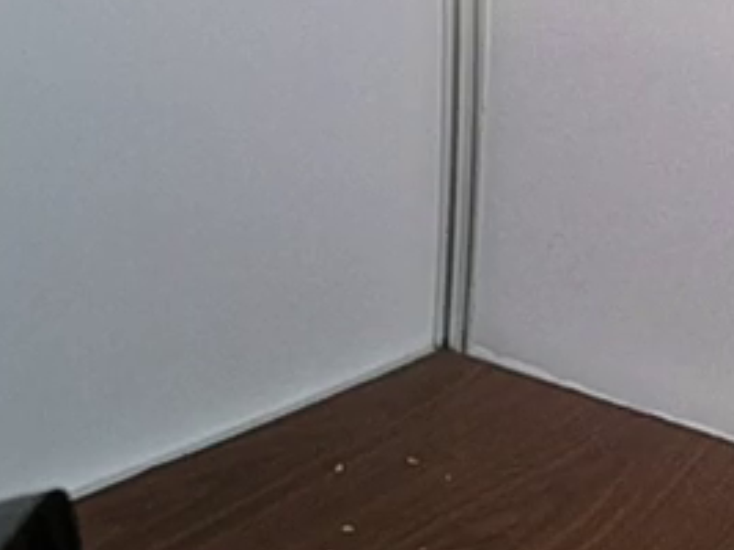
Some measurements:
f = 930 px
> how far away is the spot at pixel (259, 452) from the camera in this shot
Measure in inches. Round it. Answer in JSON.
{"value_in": 28}
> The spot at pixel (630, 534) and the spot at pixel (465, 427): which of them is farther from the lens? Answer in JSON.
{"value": "spot at pixel (465, 427)"}
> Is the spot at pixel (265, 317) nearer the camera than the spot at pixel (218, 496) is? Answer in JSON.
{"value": false}
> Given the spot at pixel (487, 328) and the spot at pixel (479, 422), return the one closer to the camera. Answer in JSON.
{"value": "spot at pixel (479, 422)"}
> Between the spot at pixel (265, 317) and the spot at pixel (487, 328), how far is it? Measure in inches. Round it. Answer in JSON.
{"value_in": 12}
